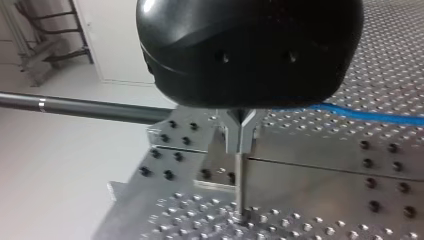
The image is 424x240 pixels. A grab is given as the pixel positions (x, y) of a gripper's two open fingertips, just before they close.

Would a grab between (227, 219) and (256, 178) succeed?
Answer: Yes

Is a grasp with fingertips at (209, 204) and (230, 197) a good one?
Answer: No

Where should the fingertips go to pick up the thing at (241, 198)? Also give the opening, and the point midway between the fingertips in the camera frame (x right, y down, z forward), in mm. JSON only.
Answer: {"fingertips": [[219, 205], [263, 193]], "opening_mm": 43, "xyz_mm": [24, 64, 277]}

